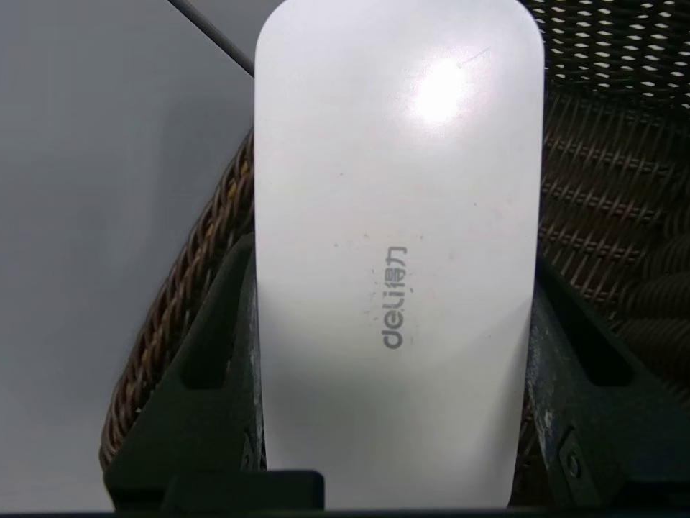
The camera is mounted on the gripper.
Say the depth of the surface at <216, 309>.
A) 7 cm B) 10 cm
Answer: B
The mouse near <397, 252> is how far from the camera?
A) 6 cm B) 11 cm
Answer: B
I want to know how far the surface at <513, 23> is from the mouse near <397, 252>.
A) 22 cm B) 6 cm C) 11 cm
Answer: B
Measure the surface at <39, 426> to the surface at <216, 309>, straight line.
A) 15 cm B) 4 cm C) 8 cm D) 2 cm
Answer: A
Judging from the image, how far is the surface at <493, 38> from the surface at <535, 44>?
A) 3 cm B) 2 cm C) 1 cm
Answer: C
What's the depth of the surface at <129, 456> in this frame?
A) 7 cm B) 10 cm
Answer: A
